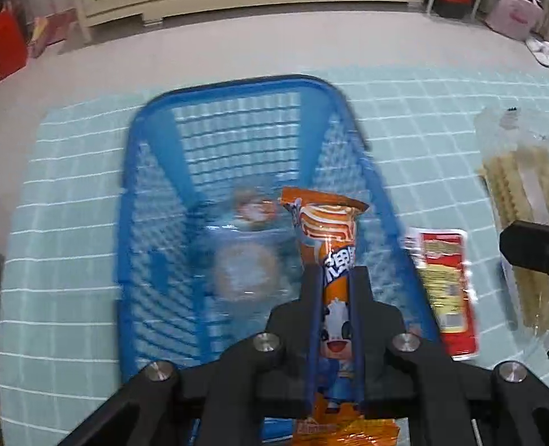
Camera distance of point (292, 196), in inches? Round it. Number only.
6

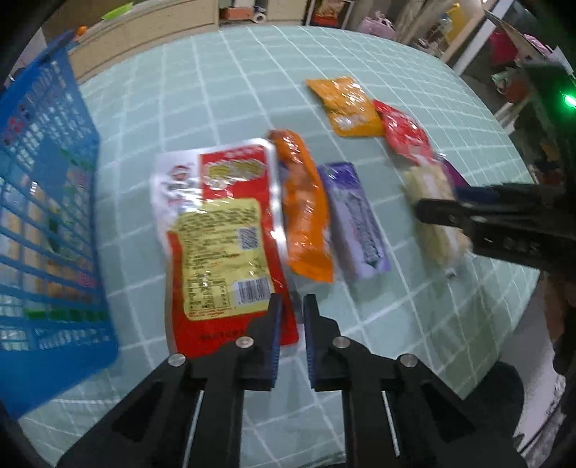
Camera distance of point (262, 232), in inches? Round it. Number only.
5

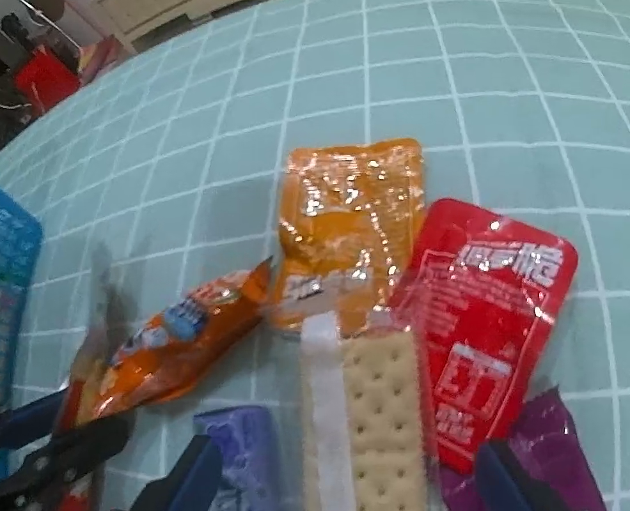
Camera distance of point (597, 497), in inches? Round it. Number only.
3

